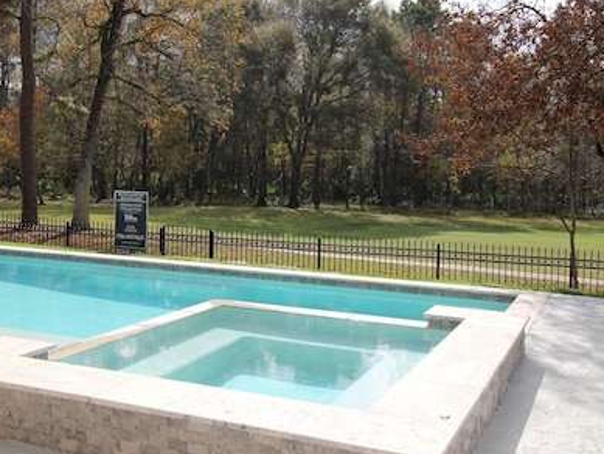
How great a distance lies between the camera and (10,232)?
727 inches

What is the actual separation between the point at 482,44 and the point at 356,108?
2994 centimetres

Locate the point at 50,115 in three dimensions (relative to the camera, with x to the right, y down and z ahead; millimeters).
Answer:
(-15614, -6893, 41490)

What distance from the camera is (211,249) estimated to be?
1525 cm

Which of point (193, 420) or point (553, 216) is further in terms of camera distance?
point (553, 216)

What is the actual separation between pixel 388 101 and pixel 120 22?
28.0 metres

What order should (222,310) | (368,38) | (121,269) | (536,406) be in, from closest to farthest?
1. (536,406)
2. (222,310)
3. (121,269)
4. (368,38)

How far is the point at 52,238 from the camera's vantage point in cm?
1764

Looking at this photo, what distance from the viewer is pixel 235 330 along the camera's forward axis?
29.0 ft

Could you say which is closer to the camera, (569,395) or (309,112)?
(569,395)

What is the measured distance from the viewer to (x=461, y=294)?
421 inches

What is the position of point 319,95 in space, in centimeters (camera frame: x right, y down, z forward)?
(102, -792, 4068)

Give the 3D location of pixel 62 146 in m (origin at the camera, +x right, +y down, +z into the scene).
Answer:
(-15.25, -5.10, 42.73)

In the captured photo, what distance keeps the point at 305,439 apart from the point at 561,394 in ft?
10.2

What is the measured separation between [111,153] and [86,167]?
26941 millimetres

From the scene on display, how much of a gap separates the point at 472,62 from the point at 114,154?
39.0 m

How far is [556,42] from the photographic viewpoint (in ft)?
33.8

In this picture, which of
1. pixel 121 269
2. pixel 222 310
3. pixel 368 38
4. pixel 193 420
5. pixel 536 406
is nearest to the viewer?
pixel 193 420

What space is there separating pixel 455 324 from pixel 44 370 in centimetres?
499

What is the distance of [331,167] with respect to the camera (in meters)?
55.3

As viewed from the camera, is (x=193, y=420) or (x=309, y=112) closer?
(x=193, y=420)

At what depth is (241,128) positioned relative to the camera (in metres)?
43.8

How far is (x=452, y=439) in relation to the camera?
387 centimetres
